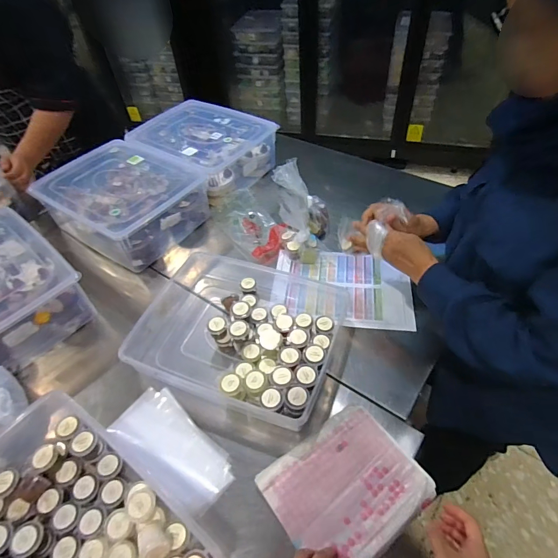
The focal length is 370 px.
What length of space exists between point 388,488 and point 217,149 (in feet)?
2.933

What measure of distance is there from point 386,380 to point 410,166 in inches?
66.59

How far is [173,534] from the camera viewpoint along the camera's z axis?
1.622 ft

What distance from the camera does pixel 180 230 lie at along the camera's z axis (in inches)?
35.84

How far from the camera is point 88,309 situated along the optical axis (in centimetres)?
78.4

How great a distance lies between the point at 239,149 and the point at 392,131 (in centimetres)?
132.4

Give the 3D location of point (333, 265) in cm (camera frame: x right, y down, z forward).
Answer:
(12.2, -3.0, 84.5)

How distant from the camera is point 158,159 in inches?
38.08

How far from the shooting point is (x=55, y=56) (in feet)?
3.452

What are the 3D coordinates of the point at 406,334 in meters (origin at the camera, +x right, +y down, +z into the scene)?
(0.244, 0.106, 0.713)

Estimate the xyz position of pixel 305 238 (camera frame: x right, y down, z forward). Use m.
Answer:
(0.059, -0.090, 0.830)

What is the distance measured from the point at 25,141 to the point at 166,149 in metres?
0.340

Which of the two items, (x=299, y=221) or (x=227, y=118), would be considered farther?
(x=227, y=118)

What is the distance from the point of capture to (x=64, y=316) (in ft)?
2.410

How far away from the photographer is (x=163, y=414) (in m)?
0.632

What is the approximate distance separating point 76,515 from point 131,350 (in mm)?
256

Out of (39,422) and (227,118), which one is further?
(227,118)

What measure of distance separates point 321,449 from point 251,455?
0.112 m

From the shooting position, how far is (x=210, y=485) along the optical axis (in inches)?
21.92

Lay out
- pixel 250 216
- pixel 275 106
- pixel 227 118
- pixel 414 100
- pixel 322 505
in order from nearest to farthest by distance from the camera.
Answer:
pixel 322 505 < pixel 250 216 < pixel 227 118 < pixel 414 100 < pixel 275 106

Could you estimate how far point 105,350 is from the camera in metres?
0.762

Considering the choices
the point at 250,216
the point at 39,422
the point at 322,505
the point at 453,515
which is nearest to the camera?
the point at 453,515
